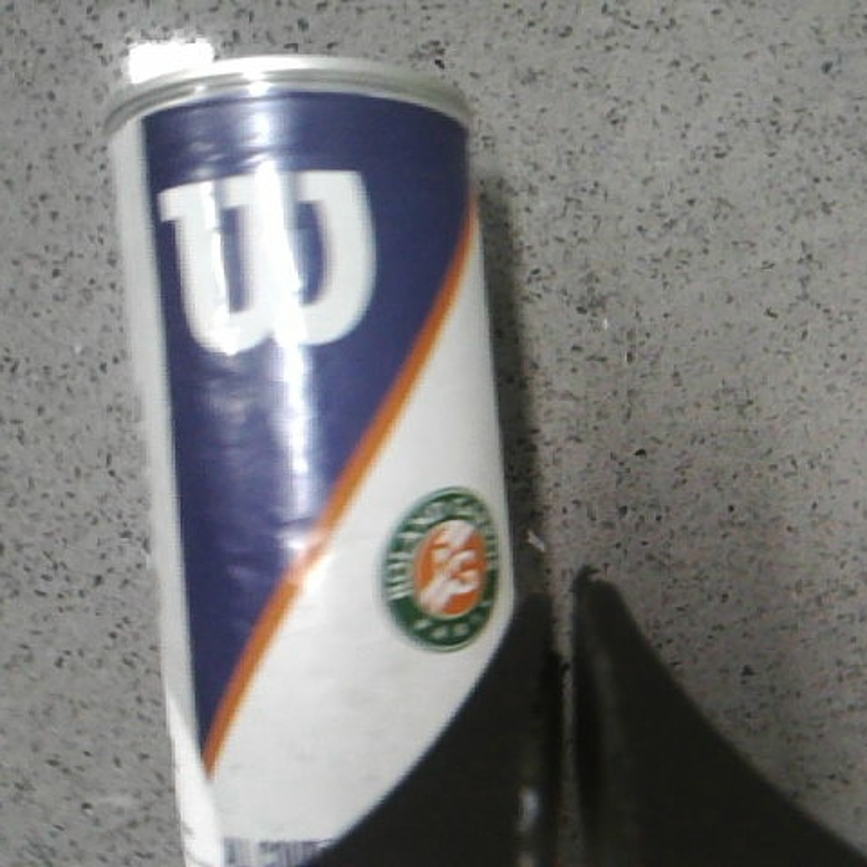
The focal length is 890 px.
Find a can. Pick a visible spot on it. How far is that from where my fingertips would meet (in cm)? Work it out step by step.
Where the fingertips would meet: at (575, 656), depth ≈ 11.7 cm
Can: at (302, 251), depth ≈ 14.4 cm
Ahead = object depth − fingertip depth = 14.4 − 11.7 = 2.7 cm
Right of the fingertips ≈ -4.3 cm
Down from the fingertips ≈ -5.8 cm
Distance = √(ahead² + right² + down²) = √(2.7² + (-4.3)² + (-5.8)²) = 7.7 cm
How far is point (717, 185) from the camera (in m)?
0.246
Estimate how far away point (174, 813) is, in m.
0.224
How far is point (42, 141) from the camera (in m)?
0.218
